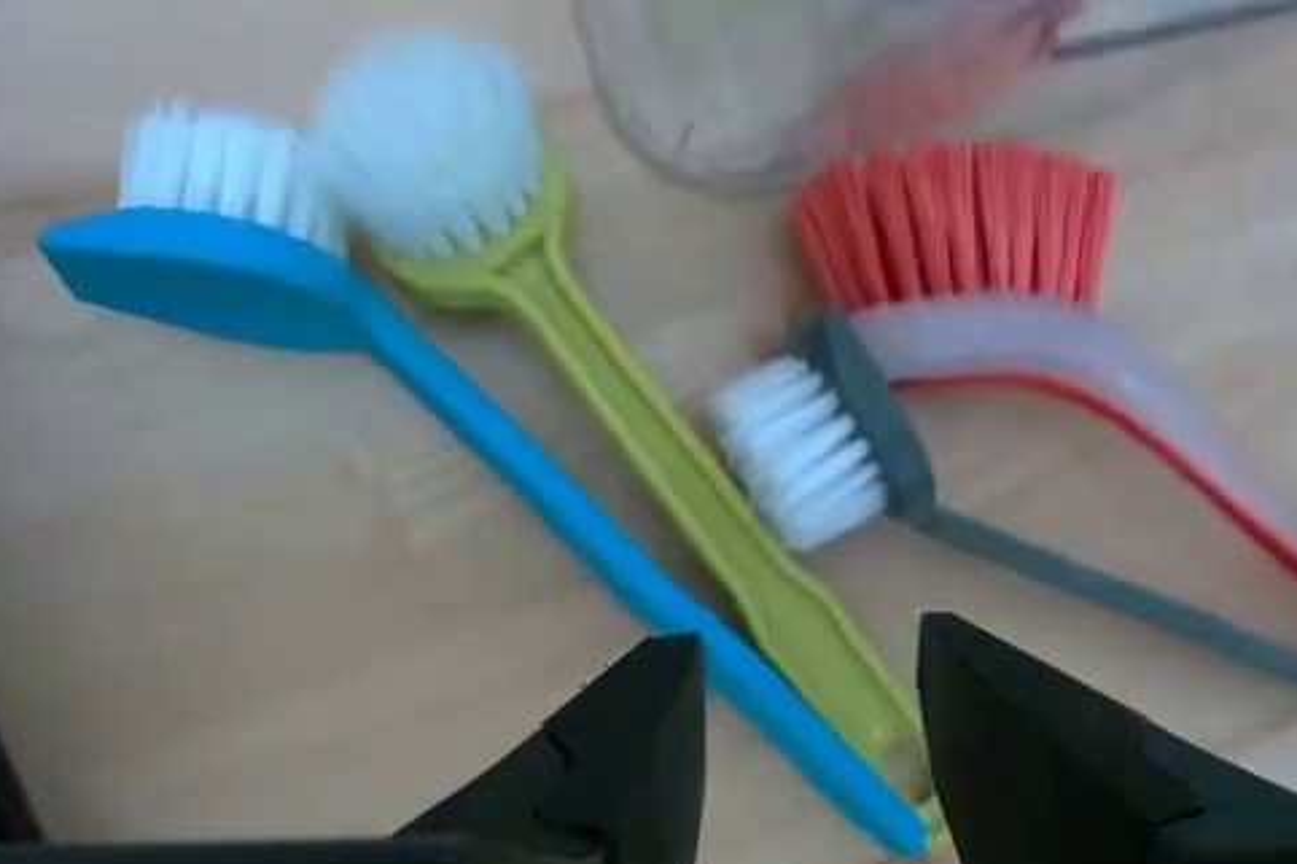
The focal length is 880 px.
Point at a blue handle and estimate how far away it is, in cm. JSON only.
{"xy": [744, 676], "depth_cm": 17.6}
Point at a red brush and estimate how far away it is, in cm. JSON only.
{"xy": [940, 224], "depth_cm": 17.1}
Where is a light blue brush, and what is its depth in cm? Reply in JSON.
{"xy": [211, 257], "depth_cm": 13.9}
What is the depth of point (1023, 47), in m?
0.199
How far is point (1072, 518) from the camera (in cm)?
20.6
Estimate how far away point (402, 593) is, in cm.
17.8
